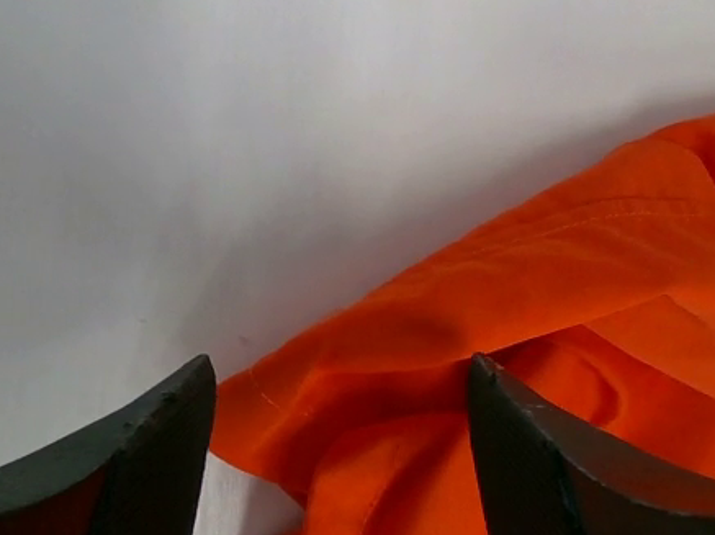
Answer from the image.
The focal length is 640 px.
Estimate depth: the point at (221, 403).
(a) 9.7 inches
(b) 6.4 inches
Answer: (b)
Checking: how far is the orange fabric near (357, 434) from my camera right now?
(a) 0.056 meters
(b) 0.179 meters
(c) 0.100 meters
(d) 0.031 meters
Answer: (b)
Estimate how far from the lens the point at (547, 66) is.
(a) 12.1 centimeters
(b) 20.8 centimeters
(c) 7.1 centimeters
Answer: (b)
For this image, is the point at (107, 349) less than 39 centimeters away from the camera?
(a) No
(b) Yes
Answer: (b)
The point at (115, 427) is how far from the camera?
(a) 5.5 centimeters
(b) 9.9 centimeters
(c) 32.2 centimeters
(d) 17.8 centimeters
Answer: (b)
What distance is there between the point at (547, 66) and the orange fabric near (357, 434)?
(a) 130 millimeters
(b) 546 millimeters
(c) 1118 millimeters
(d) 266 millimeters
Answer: (a)
